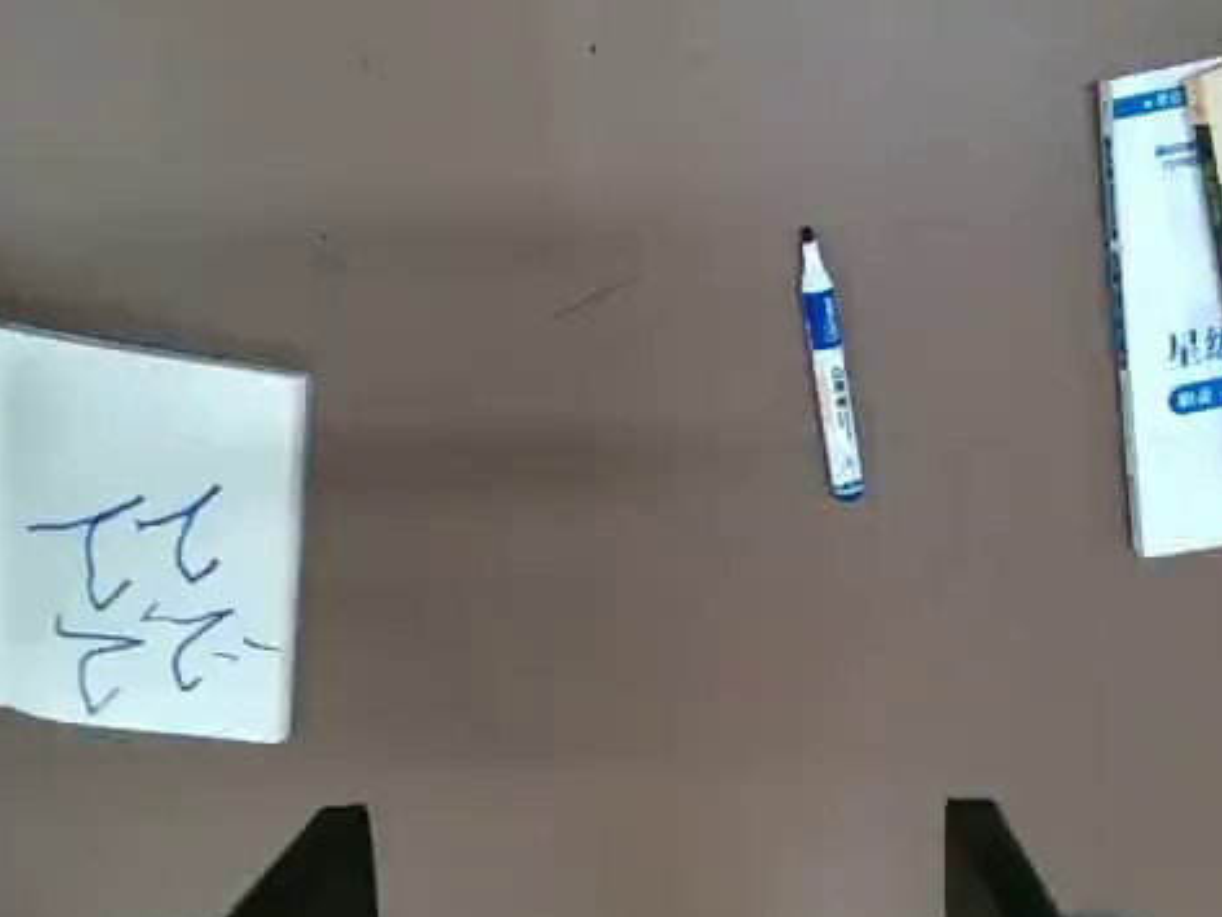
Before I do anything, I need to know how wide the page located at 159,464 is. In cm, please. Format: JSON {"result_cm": 14.7}
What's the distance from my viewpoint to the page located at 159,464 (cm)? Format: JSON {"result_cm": 50.3}
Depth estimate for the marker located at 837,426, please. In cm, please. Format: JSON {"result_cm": 49.4}
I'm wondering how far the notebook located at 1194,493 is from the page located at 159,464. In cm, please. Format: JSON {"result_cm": 52.4}
